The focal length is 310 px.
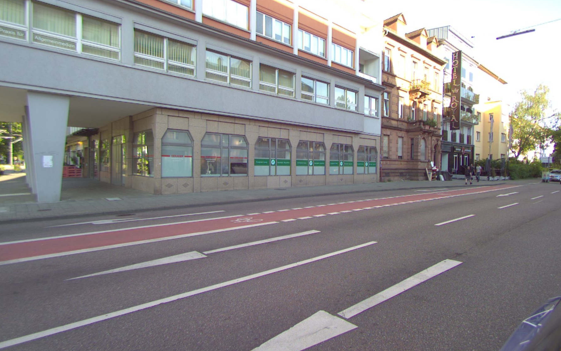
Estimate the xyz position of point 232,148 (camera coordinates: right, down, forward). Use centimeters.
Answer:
(-269, -145, 1733)

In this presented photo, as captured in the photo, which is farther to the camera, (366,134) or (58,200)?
(366,134)

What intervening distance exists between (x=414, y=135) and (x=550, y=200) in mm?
16033

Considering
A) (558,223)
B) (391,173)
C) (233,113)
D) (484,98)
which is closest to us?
(558,223)

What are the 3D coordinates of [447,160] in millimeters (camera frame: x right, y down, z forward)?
(20230, -1758, 37250)

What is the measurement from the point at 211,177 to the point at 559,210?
14.8m

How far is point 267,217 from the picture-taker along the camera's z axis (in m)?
9.29

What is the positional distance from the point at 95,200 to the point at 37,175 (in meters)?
2.19

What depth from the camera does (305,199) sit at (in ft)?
47.8

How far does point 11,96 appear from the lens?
41.7 ft

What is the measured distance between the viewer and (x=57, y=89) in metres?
11.7

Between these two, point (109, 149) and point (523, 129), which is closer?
point (109, 149)

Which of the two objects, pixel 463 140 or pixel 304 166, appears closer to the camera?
pixel 304 166

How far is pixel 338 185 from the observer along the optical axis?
21.7m

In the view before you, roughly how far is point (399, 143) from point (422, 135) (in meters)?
2.45

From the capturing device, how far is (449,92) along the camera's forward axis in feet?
118

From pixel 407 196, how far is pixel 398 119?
15180 millimetres

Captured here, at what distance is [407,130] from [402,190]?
12093 mm

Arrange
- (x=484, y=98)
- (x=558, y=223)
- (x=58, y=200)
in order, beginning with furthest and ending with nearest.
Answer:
(x=484, y=98) → (x=58, y=200) → (x=558, y=223)

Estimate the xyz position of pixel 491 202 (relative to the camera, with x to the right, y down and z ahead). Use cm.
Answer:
(945, 114, 1379)

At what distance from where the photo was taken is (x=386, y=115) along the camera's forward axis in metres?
27.4

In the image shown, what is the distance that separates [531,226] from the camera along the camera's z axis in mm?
7879

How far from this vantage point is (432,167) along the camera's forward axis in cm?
3118
